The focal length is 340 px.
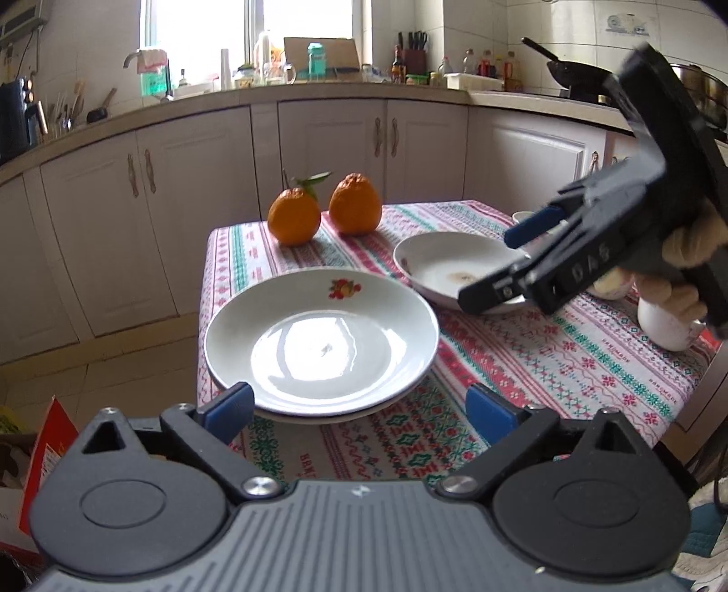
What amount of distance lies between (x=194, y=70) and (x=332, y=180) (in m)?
0.894

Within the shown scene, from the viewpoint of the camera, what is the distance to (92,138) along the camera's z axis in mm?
681

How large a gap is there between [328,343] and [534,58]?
175.0 cm

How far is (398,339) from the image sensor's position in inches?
10.93

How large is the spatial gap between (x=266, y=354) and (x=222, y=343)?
38 millimetres

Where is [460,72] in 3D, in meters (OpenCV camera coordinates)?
(0.464, -1.084, 1.255)

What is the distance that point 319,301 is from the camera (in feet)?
1.043

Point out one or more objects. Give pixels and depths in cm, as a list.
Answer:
- smaller deep dish [448,264]: 42.7 cm
- big plate [321,339]: 28.2 cm
- table [523,364]: 26.9 cm

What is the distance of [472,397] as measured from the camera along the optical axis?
0.130 m

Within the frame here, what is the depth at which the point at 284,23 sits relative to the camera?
1164 millimetres

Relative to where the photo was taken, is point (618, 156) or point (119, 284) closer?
point (618, 156)

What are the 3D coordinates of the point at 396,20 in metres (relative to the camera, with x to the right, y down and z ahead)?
(0.179, -1.447, 1.260)

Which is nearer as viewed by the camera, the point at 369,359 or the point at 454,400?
the point at 454,400

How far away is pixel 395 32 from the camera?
1.293 metres

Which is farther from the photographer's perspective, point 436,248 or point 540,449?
point 436,248

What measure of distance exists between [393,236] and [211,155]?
740 millimetres

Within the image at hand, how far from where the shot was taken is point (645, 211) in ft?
0.340

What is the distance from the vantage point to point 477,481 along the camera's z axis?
62 mm
